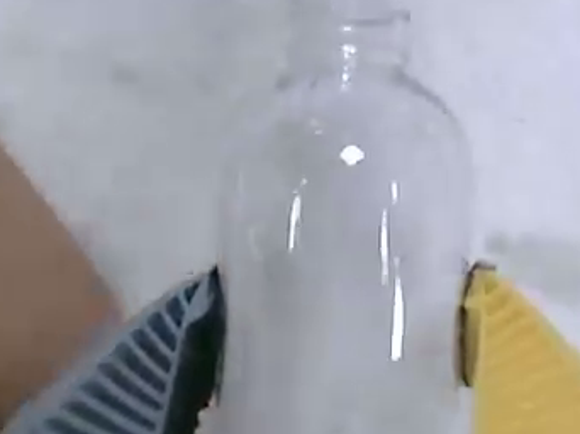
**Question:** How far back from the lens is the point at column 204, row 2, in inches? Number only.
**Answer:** 6.4

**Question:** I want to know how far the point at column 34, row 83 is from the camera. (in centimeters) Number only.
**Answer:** 16.3

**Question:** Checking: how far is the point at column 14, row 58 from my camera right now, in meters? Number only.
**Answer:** 0.162

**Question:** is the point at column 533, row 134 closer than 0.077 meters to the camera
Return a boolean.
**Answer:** false

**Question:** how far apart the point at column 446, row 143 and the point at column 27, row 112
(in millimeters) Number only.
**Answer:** 90

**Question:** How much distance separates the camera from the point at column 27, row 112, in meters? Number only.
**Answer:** 0.164

